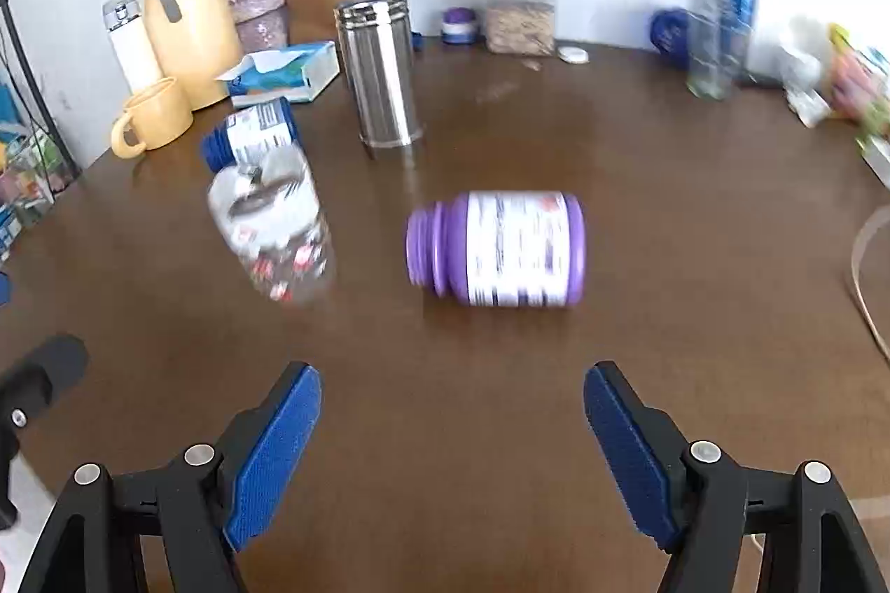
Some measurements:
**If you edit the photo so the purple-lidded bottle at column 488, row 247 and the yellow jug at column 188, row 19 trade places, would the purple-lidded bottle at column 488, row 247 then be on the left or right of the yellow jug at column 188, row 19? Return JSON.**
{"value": "left"}

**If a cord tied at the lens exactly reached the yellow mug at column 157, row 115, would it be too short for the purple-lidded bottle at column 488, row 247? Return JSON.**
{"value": "no"}

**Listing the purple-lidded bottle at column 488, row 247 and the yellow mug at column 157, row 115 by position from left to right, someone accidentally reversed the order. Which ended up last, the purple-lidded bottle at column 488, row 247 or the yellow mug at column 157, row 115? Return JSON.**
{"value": "the yellow mug"}

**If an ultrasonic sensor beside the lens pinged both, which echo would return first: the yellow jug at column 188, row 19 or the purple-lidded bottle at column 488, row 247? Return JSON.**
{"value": "the purple-lidded bottle"}

